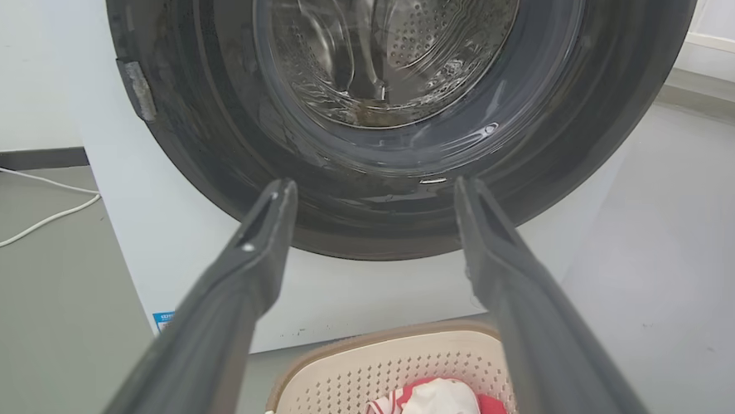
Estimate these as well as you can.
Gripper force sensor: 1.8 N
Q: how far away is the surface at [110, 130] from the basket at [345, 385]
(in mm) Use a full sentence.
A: The real-world distance between the basket at [345, 385] and the surface at [110, 130] is approximately 389 mm.
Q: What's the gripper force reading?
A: 1.8 N
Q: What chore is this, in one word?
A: Laundry
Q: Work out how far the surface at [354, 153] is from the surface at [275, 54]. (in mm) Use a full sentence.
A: Between the surface at [354, 153] and the surface at [275, 54], the distance is 131 mm.
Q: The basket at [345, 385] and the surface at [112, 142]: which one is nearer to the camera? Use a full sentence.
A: Measured from the camera, the closer of the basket at [345, 385] and the surface at [112, 142] is the surface at [112, 142].
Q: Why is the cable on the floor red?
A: The cable on the floor is white, not red.
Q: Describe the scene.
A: A gripper with two grey fingers points toward a white front-loading washing machine with a dark round rim and a metal drum. Below it sits a beige perforated basket holding red and white fabric. The floor is grey, and a white cable lies on it at the left.
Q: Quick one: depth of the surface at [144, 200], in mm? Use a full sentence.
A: The surface at [144, 200] sits 410 mm from the camera.
